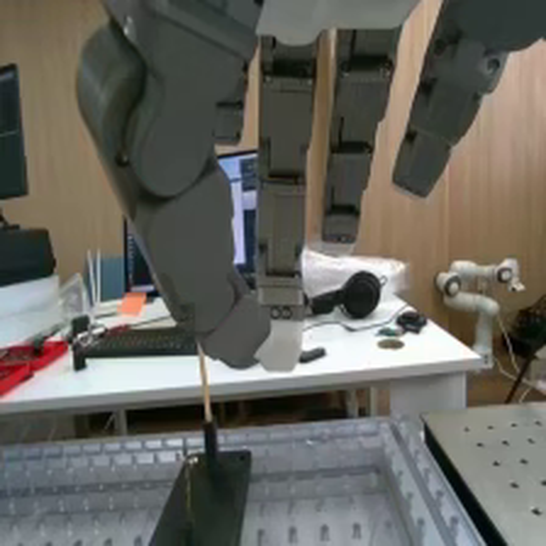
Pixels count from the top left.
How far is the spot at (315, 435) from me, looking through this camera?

36.4cm

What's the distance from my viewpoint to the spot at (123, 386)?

69.9cm

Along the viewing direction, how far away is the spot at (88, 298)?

116.0cm

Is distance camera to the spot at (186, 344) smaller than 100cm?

yes

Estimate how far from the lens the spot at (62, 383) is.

74.3cm

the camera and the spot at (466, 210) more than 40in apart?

yes

